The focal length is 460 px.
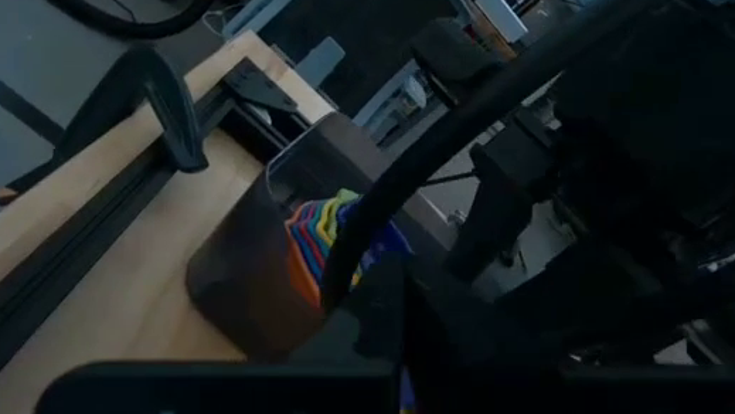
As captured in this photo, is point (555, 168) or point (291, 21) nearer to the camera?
point (555, 168)

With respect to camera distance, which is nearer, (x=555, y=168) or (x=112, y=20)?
(x=555, y=168)

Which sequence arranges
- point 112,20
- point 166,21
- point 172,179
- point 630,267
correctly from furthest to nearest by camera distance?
point 166,21 > point 112,20 > point 172,179 > point 630,267

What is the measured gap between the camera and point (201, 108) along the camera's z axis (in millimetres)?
259

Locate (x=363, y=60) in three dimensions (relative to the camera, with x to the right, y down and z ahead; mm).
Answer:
(-15, -481, 1490)

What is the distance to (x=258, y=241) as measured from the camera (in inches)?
7.43

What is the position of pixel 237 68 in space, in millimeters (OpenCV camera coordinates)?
(-89, -94, 309)

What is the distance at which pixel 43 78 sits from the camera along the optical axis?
44.68 inches

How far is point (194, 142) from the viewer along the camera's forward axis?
0.235m

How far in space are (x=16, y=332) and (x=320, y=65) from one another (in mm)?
1433

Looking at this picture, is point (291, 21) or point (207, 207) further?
point (291, 21)

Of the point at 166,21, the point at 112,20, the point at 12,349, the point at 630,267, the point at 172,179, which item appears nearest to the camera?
the point at 12,349

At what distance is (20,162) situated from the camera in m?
0.972

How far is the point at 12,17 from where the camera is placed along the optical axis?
3.830 ft

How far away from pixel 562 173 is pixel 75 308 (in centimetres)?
18.4

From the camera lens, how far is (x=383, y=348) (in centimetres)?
6.1

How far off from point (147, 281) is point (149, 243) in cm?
1.9

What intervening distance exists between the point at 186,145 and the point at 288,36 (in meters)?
1.386

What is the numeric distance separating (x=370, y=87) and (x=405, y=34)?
200mm

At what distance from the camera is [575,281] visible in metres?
0.165

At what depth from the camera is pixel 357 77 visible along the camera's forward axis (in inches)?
59.47

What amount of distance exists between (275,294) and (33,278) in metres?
0.085

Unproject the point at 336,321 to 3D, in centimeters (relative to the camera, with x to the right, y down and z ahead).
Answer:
(-0.5, 1.7, 7.0)
